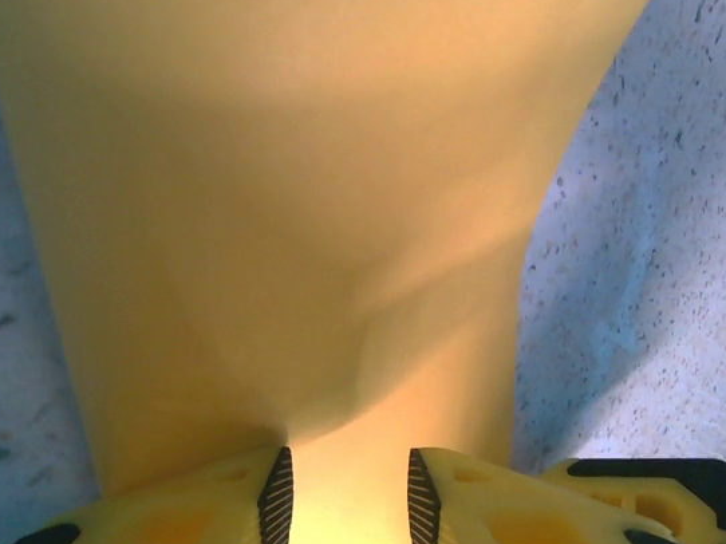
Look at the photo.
1. Now find how far the paper at (x=318, y=161) is from the spot at (x=107, y=286). [cm] Digits only.
3
2. Which sits closer to the camera, the spot at (x=477, y=290) or the spot at (x=192, y=403), in this frame?
spot at (x=192, y=403)
3. dist the spot at (x=113, y=113) to the spot at (x=477, y=290) (cm)? Digits only.
8
4. Estimate the camera's range to the spot at (x=113, y=113). [cm] Digits only.
6
5. Now find how far the spot at (x=253, y=67) is from the spot at (x=573, y=198). [cm] Digits only.
9
6. Find the real distance, not the image one, between the spot at (x=192, y=403) and the spot at (x=216, y=194). [cm] Digits only.
3
7. Which is closer: the spot at (x=573, y=198), the paper at (x=318, y=161)?
paper at (x=318, y=161)
